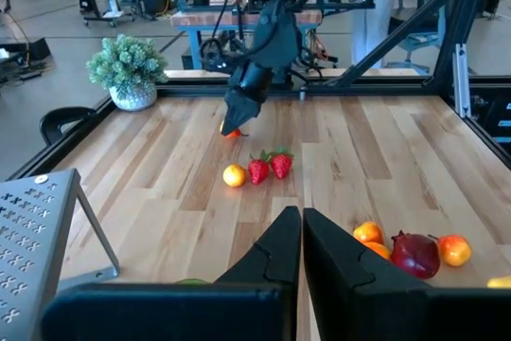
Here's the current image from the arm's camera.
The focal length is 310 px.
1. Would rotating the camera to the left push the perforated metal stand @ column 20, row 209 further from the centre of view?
no
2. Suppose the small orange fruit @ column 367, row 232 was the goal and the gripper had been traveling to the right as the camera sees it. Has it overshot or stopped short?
stopped short
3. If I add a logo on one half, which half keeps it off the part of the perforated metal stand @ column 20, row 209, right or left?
right
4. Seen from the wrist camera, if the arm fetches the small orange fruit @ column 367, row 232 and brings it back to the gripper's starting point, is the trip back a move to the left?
yes
